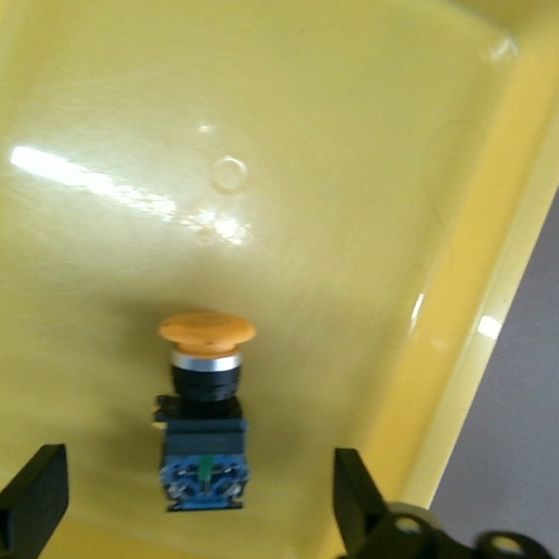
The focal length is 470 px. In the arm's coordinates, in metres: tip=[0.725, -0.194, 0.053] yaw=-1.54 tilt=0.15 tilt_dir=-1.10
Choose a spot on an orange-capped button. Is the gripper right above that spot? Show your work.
Orange-capped button: at (205, 416)
Going straight down, the gripper lands at: (200, 438)
Error right in the image ≈ 0.002 m
Error up in the image ≈ 0.008 m
Image right, in the arm's axes = (cos(yaw), sin(yaw)) = (cos(-1.54), sin(-1.54)) = (0.031, -1.000)
Image up, in the arm's axes = (-sin(yaw), cos(yaw)) = (1.000, 0.031)
Move = error right × image right + error up × image up = 0.002 × (0.031, -1.000) + 0.008 × (1.000, 0.031) = (0.008, -0.002) m
Target = tip + move = (0.725, -0.194) + (0.008, -0.002) = (0.733, -0.196) m
Distance to move = √(0.008² + (-0.002)²) = 0.008 m
Lined up (within 0.02 m)? 0.008 < 0.02, so yes
